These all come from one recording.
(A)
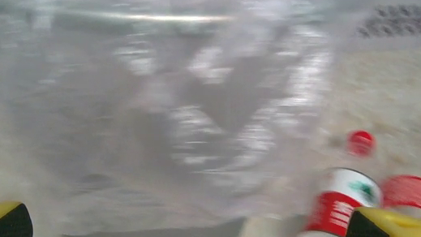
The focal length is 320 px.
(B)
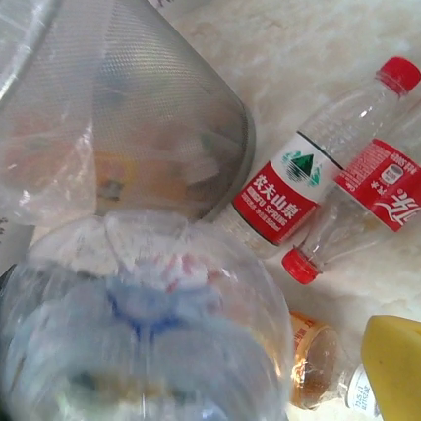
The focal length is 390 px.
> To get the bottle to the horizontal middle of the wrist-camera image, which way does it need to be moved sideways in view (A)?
left
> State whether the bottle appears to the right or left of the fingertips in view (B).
right
